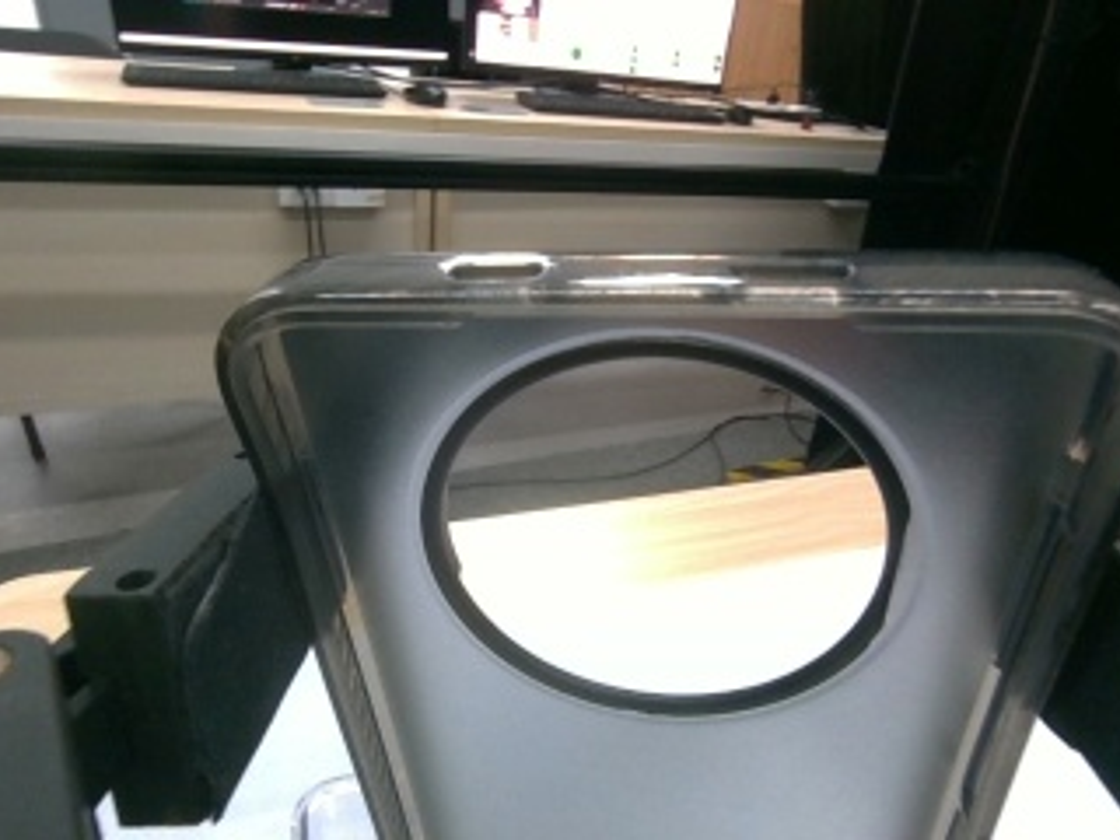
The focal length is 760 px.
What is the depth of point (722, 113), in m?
1.686
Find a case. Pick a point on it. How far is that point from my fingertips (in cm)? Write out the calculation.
Where the fingertips would meet: pixel (632, 470), depth ≈ 11.4 cm
Case: pixel (981, 362), depth ≈ 6.3 cm
Forward = object depth - fingertip depth = 6.3 - 11.4 = -5.1 cm
Right of the fingertips ≈ 2.5 cm
Down from the fingertips ≈ -1.2 cm
Straight-line distance = sqrt(forward^2 + right^2 + down^2) = sqrt((-5.1)^2 + 2.5^2 + (-1.2)^2) = 5.8 cm
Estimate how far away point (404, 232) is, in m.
1.350
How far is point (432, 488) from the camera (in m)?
0.072
